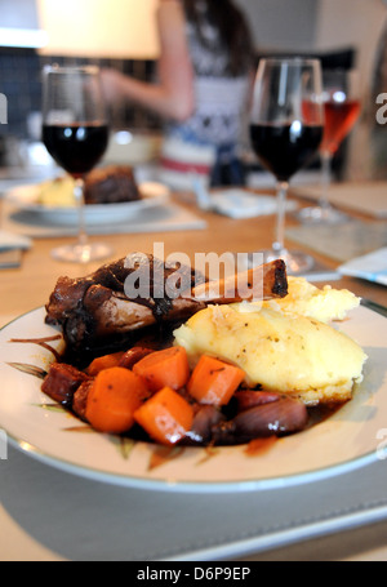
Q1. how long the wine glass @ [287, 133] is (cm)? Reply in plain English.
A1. I'd guess 22.7cm.

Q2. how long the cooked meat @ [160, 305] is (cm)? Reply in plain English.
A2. I'd guess 16.7cm.

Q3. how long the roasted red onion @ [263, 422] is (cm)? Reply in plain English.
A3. I'd guess 5.9cm.

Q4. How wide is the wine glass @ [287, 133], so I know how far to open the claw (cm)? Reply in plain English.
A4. 7.4cm or so.

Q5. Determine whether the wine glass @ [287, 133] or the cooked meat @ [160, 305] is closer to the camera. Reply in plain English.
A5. The cooked meat sits closer.

